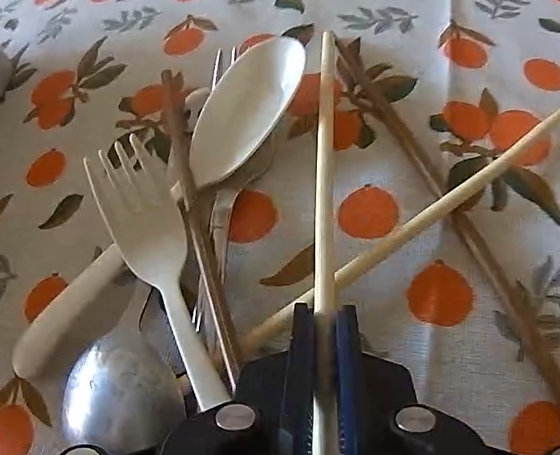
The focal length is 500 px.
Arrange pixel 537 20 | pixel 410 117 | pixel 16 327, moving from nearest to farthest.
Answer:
pixel 16 327
pixel 410 117
pixel 537 20

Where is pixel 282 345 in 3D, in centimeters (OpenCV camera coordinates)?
(0.1, 3.6, 14.6)

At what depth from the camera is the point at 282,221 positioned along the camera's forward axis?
6.60 inches

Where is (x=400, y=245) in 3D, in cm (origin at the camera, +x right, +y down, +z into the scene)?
(3.8, 0.6, 15.2)

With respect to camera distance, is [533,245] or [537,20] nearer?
[533,245]

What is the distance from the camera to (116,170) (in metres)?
0.189

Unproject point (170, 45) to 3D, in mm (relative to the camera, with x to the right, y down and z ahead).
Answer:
(-57, -91, 234)

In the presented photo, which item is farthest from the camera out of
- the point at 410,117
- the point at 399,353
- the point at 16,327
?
the point at 410,117

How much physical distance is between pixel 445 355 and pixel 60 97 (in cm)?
21.2

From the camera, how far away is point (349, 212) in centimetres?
16.5

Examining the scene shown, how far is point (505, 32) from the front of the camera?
0.203 meters

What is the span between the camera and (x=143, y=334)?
15.3 centimetres

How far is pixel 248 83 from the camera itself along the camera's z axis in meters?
0.180

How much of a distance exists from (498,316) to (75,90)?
0.708ft

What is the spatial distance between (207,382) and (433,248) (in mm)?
81

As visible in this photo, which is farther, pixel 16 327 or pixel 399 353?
pixel 16 327

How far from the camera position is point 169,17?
250mm

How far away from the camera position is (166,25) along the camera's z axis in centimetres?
24.5

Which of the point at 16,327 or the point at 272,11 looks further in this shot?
the point at 272,11

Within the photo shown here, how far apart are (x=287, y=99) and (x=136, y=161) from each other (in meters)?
0.067

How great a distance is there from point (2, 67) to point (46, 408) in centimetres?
19.2

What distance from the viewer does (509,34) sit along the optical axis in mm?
203

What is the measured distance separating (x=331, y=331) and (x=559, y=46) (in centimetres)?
17.7
